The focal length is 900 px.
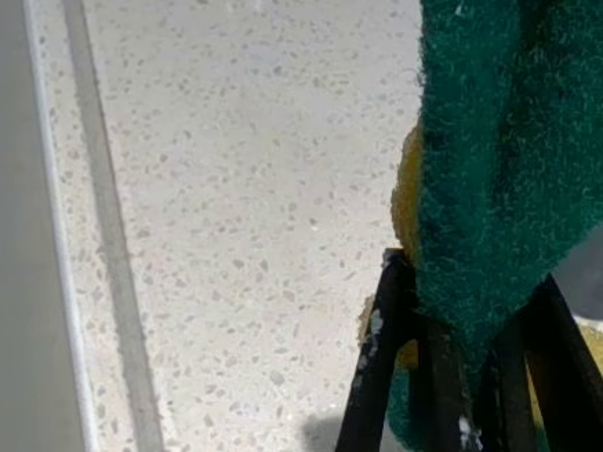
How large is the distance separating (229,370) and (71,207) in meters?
0.10

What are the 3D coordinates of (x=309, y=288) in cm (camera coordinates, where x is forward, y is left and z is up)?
(34.7, -0.4, -2.5)

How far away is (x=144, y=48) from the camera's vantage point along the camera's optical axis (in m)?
0.43

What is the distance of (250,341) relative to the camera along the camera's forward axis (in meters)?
0.34

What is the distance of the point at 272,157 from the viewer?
1.263 feet

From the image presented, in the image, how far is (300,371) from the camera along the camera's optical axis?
328 mm

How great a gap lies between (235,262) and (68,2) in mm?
174

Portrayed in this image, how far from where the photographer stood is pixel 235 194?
1.236 ft

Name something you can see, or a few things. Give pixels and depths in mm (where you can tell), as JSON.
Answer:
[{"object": "green-and-yellow sponge", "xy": [602, 6]}, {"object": "speckled worktop", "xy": [246, 75], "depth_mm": 413}]

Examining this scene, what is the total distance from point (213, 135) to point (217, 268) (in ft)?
0.22

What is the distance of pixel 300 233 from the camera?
36.2 centimetres

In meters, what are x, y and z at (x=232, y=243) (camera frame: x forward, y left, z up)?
(0.364, 0.027, -0.008)

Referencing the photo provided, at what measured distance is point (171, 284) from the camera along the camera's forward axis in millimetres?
356

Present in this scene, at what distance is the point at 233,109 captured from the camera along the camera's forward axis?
0.40 metres

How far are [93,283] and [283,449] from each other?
0.10 meters
